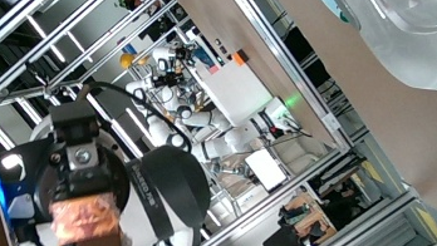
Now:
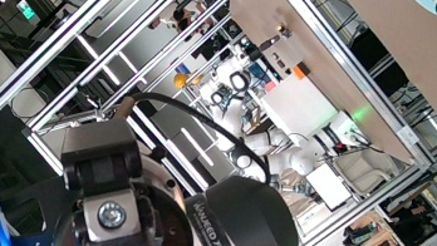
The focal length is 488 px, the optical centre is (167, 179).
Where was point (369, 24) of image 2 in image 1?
[296, 22]
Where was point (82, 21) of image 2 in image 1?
[34, 3]
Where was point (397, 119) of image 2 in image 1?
[322, 107]
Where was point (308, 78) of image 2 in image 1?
[247, 65]
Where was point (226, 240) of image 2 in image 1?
[156, 192]
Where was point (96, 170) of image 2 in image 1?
[72, 131]
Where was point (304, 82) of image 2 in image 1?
[243, 68]
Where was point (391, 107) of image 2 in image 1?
[318, 96]
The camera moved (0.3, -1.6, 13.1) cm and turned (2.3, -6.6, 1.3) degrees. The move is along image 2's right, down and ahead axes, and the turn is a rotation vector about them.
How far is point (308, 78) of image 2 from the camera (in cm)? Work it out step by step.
In image 1: (247, 65)
Lens distortion: small
Corrected for the turn = (247, 65) rotated by (-2.3, 6.6, -1.3) degrees = (303, 80)
Shift in x = 303 - 308 = -5 px, too small to triangulate
Depth by eye ≈ 270.7 cm
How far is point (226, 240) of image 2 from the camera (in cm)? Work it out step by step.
In image 1: (156, 192)
Lens distortion: small
Corrected for the turn = (156, 192) rotated by (-2.3, 6.6, -1.3) degrees = (213, 211)
Shift in y = 211 - 240 = -29 px
Pixels from centre = 211 - 179 = 32 px
Depth = (focal length × move down - pixels from centre × move ahead) / shift = (488 × (-1.6) - 32 × 13.1) / (-29) = (-780.8 - 419.2) / (-29) = -1200 / (-29) = 41.4 cm
